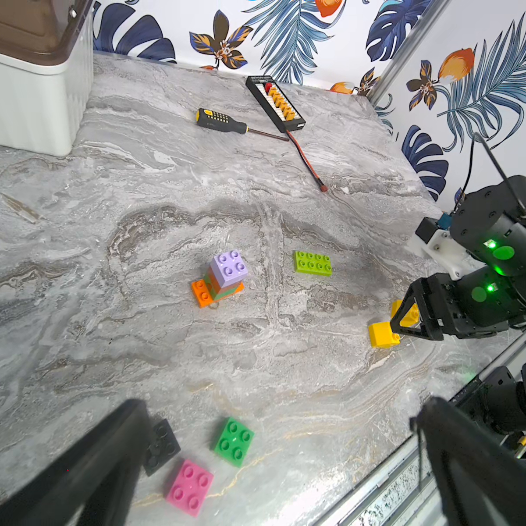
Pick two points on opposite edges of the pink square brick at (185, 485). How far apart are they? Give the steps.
Physical size: about 3.2 cm
Edge pixels: (175, 481), (206, 495)
Size in pixels = sqrt((206 - 175)^2 + (495 - 481)^2) = 34 px
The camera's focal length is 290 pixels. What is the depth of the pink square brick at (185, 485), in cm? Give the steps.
Distance from the camera = focal length * physical size / size in pixels = 290 * 3.2 / 34 = 27.3 cm
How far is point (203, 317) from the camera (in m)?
0.368
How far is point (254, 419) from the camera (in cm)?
33.9
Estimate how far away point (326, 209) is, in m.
0.561
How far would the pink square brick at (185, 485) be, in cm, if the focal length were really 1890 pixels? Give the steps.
Distance from the camera = focal length * physical size / size in pixels = 1890 * 3.2 / 34 = 177.9 cm
